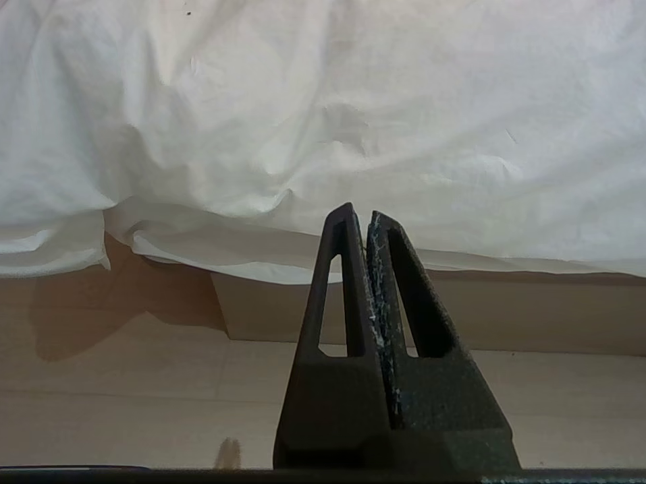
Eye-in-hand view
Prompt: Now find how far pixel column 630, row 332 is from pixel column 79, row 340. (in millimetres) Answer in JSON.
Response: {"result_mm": 1057}

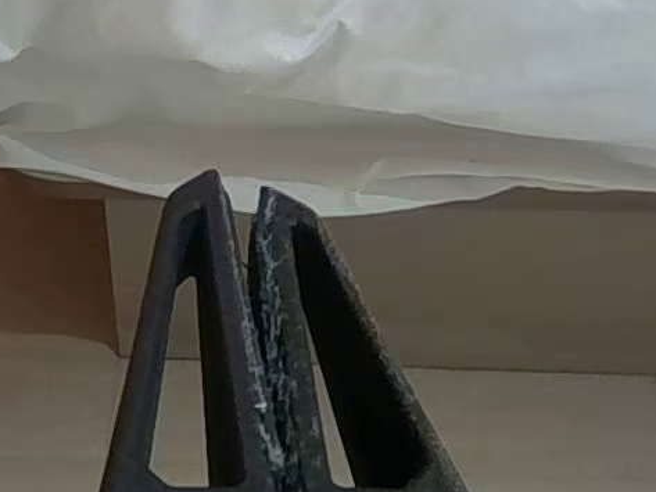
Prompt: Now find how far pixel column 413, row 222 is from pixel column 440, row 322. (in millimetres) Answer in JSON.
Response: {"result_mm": 146}

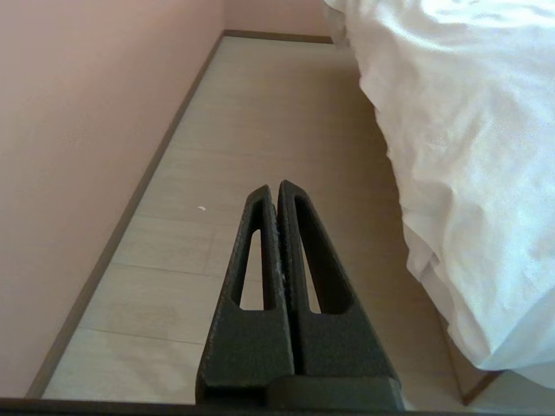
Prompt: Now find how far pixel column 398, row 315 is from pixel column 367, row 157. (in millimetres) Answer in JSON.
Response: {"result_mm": 692}

